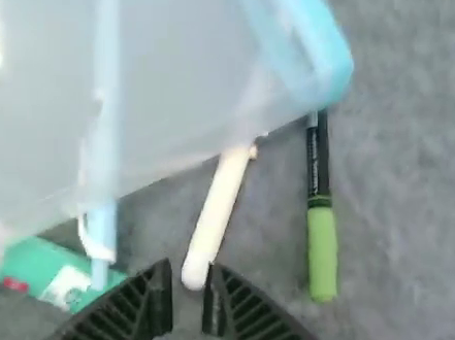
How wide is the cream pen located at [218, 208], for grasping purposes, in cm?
1.2 centimeters
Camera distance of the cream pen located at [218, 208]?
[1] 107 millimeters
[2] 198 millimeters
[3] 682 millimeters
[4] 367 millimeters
[2]
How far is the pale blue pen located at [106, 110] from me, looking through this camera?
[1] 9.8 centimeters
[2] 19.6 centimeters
[2]
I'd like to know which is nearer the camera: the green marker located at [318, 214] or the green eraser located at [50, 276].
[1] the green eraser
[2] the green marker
[1]
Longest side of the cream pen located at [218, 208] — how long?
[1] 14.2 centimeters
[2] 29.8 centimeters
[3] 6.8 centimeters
[3]
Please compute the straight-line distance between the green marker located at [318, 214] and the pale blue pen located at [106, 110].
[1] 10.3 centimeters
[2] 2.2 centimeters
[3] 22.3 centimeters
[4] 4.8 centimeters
[1]
